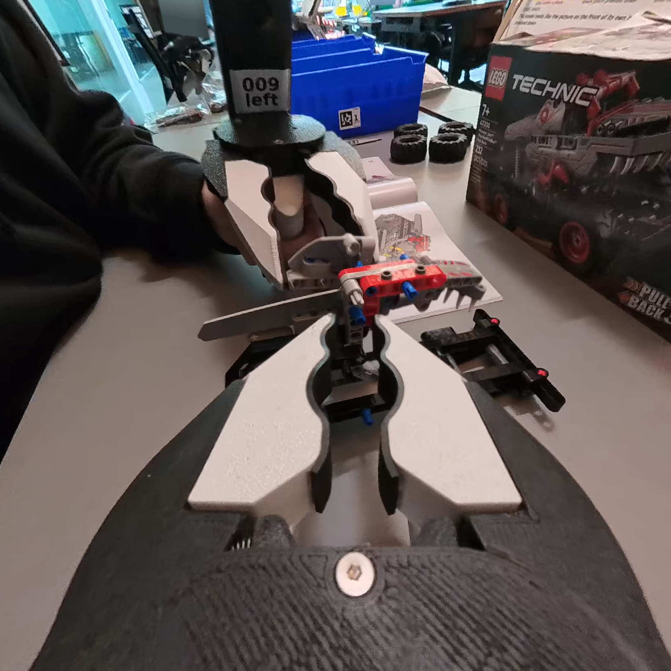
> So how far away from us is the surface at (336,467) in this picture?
Approximately 0.180 m.
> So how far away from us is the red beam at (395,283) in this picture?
Approximately 0.140 m.
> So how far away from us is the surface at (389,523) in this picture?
Approximately 0.155 m.
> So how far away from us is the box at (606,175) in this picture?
Approximately 0.221 m.
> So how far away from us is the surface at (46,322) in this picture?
Approximately 0.285 m.
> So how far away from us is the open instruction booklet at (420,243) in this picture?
Approximately 0.335 m.
